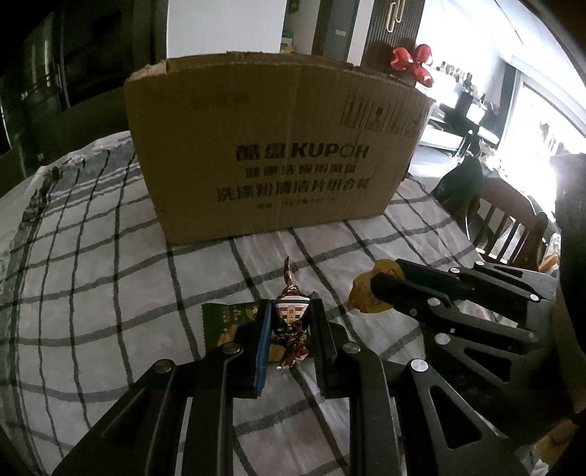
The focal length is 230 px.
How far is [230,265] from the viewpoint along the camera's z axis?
185mm

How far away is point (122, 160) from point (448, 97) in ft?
12.065

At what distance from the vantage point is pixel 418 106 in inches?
5.17

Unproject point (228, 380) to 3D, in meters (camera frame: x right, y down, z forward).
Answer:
(-0.021, 0.045, 0.066)

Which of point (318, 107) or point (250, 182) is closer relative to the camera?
point (318, 107)

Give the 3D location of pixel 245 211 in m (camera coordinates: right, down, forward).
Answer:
(-0.036, -0.030, 0.179)

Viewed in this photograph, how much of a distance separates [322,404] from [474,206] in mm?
469

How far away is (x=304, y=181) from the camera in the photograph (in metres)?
0.171

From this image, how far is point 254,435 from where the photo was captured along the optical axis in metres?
0.107

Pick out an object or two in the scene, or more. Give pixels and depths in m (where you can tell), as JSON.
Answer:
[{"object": "striped twist-wrapped candy", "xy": [291, 315], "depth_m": 0.113}, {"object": "pouch", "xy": [362, 297], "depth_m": 0.149}, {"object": "checked tablecloth", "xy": [91, 274]}, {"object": "large brown KUPOH cardboard box", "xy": [278, 154], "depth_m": 0.143}, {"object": "green snack packet", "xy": [229, 322], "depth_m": 0.146}, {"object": "wooden chair", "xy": [508, 219]}]

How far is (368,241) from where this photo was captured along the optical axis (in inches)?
8.73

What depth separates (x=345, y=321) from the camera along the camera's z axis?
0.166 metres

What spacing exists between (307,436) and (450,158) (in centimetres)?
367.8

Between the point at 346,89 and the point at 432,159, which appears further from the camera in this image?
the point at 432,159

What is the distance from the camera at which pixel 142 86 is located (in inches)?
3.03

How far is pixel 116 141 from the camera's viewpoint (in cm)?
32.1

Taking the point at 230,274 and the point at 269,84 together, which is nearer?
the point at 269,84

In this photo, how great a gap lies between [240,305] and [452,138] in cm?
348.8
